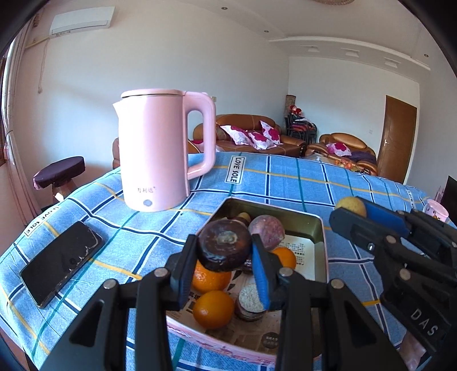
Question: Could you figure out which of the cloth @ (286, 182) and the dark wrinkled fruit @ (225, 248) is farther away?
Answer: cloth

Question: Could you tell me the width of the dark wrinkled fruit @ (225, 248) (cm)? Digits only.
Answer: 3.5

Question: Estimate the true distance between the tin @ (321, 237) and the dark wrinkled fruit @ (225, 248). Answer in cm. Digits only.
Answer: 16.1

